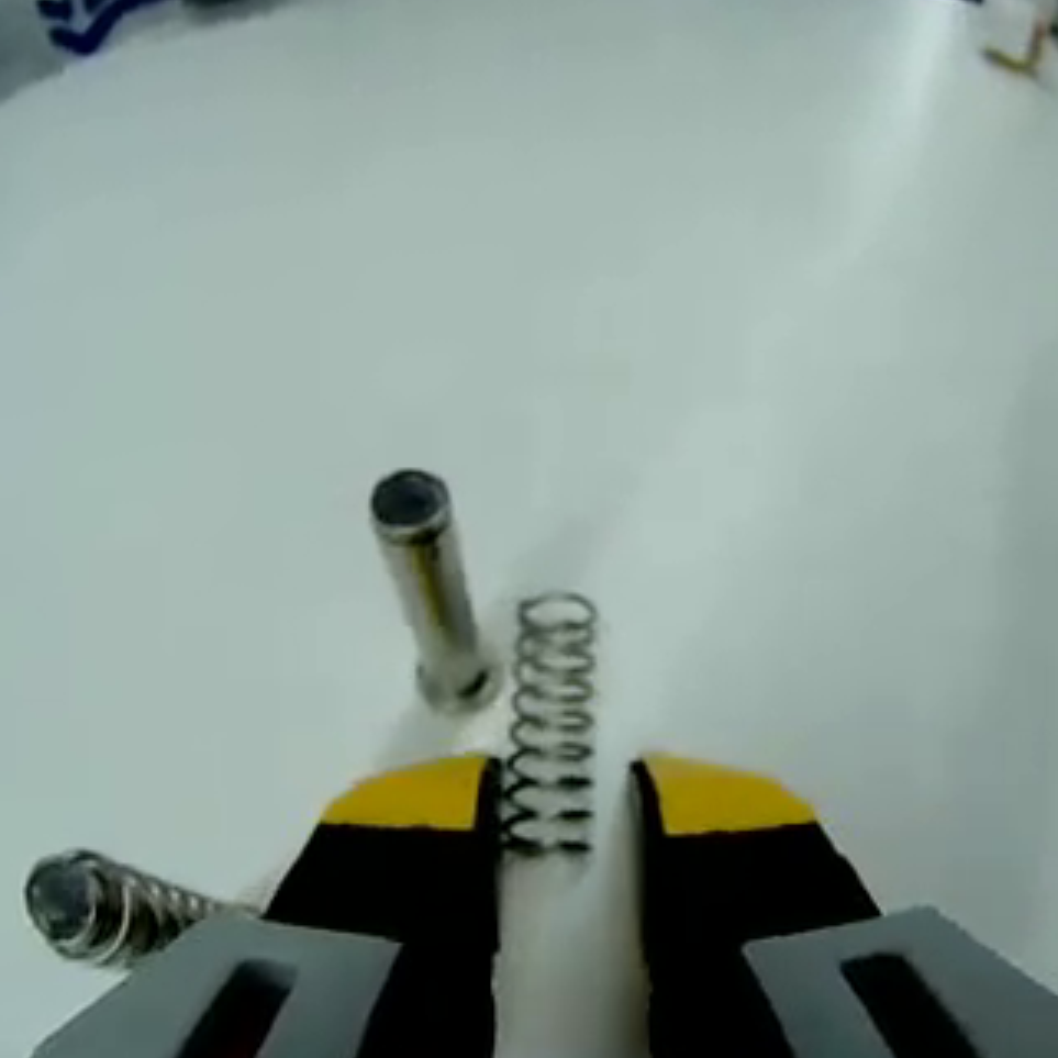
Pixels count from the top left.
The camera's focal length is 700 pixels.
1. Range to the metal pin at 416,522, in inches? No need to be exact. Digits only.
4
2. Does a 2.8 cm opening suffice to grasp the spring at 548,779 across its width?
Yes.
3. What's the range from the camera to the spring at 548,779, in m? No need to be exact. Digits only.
0.12
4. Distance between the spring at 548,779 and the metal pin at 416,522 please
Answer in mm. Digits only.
61
